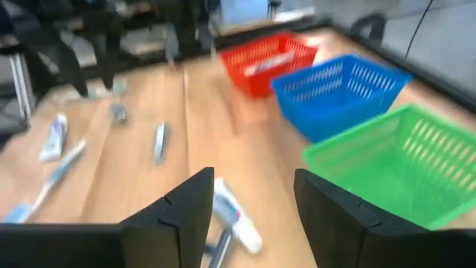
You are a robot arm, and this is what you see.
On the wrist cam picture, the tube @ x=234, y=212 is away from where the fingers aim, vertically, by 104 millimeters down.
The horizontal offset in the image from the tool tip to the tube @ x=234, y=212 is 12 millimeters left.
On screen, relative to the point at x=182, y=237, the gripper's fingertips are higher.
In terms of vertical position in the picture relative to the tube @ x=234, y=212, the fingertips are further up.
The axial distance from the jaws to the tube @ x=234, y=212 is 108 millimeters.
